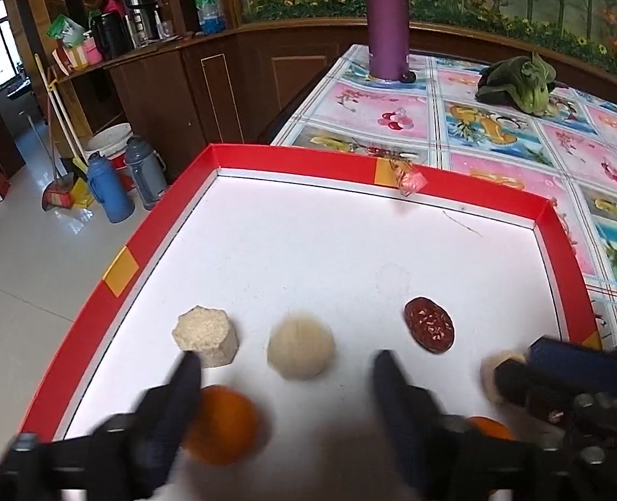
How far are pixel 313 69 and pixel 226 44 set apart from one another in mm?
365

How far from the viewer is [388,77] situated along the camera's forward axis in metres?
0.43

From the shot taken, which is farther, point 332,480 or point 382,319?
point 382,319

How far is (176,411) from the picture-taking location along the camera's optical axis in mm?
82

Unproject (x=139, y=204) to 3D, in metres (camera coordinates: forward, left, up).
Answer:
(1.511, 0.830, 0.240)

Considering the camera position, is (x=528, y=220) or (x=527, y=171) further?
(x=527, y=171)

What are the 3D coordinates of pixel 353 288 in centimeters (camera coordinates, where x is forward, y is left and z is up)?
(17.5, -2.4, -1.9)

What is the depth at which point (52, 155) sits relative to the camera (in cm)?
159.0

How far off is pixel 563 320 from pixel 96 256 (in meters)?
1.57

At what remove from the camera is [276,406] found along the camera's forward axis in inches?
5.16

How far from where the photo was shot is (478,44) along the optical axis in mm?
931

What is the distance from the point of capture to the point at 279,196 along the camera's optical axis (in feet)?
0.75

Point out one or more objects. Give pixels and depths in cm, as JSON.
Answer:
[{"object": "orange", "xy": [223, 424], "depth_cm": 10.1}, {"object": "red tray", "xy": [289, 152], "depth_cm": 22.7}, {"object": "dark red date", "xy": [429, 325], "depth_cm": 14.3}, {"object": "pale chunk", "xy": [301, 352], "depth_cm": 12.9}, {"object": "purple flask", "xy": [388, 15], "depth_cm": 36.9}]

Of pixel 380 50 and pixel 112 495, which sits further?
pixel 380 50

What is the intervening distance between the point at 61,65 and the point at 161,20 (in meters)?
0.57

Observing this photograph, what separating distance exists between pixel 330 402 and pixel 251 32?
1.36 metres

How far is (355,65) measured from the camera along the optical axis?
1.543ft

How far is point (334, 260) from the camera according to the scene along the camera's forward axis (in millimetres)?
189
